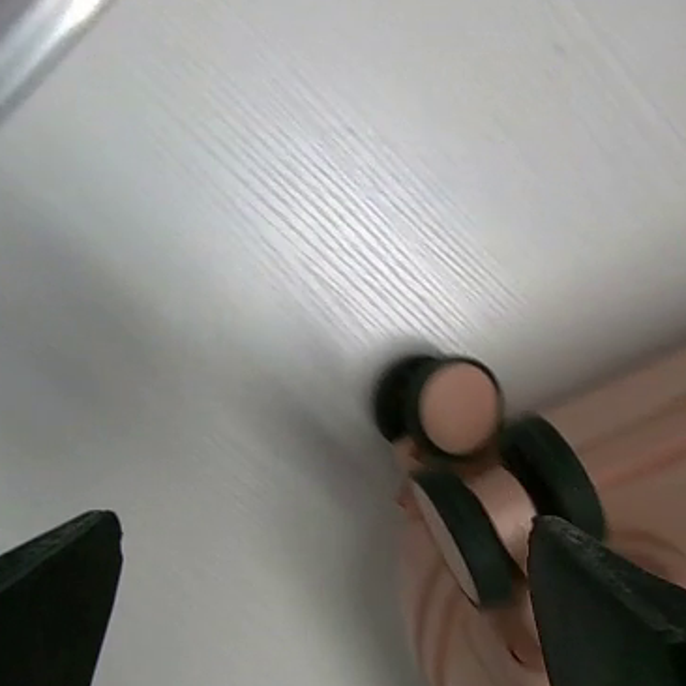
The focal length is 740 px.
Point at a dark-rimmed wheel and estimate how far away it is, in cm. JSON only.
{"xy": [467, 542], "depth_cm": 23.5}
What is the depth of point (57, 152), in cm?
36.1
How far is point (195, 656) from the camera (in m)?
0.446
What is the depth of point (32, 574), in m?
0.110
